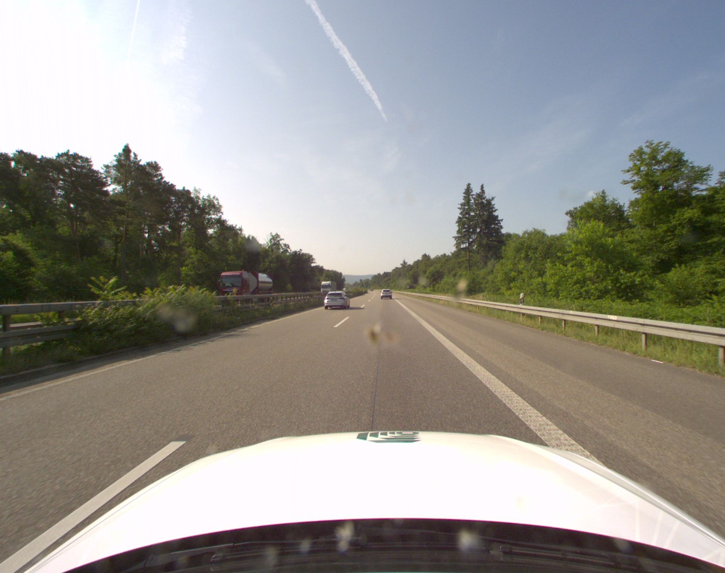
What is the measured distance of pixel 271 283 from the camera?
5090 cm

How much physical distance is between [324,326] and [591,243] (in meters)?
14.0

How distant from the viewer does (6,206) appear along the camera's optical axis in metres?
57.3

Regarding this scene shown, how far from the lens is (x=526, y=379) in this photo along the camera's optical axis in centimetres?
626

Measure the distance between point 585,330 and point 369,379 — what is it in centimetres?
828

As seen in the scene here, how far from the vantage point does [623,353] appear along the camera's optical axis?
8388mm

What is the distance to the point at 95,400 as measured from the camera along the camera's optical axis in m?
5.80

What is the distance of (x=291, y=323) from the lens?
1864 cm

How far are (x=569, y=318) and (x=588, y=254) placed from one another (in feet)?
30.0

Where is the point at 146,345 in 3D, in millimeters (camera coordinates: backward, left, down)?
(-10809, 5903, 1604)

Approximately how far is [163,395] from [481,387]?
16.0 feet

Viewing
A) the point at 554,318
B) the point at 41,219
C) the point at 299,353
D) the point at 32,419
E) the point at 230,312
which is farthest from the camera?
the point at 41,219

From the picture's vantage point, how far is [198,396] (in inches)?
228

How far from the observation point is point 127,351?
10.2 m

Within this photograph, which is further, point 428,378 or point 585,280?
point 585,280

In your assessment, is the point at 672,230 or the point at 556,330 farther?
the point at 672,230

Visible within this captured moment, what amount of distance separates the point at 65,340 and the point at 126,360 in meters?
1.47

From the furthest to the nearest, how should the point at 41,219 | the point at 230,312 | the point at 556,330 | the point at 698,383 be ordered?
the point at 41,219 > the point at 230,312 > the point at 556,330 > the point at 698,383

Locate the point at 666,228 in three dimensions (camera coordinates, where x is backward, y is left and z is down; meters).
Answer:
(-30.93, -25.86, -4.86)

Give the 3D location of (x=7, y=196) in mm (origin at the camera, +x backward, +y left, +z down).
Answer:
(-49050, 43230, -10914)

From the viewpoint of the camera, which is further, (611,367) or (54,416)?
(611,367)

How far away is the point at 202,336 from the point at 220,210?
212 feet

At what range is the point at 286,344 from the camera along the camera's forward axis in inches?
442
